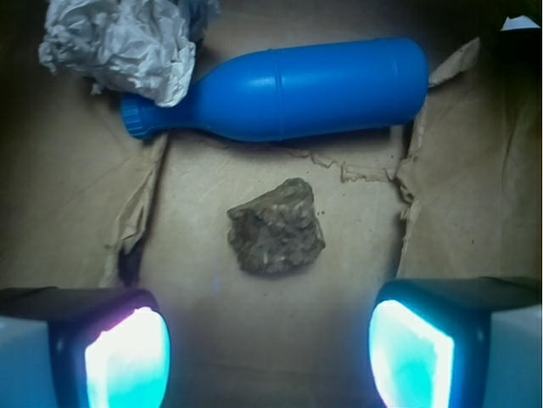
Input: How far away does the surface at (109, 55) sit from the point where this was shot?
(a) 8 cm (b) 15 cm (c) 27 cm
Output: (a) 8 cm
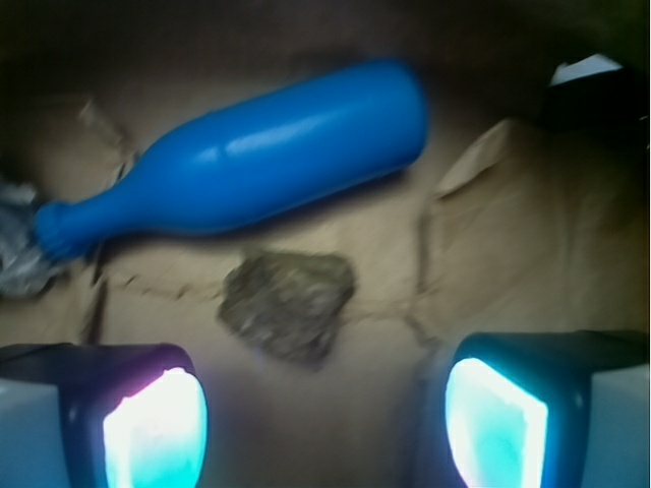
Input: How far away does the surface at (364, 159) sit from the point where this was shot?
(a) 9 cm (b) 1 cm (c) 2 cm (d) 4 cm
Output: (a) 9 cm
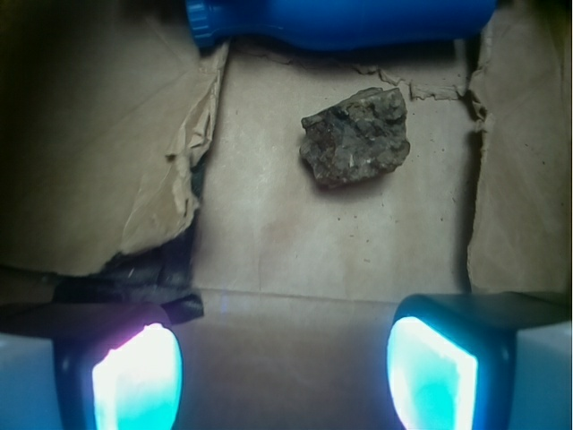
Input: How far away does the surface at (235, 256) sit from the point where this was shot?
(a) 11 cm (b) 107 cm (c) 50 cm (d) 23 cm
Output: (a) 11 cm
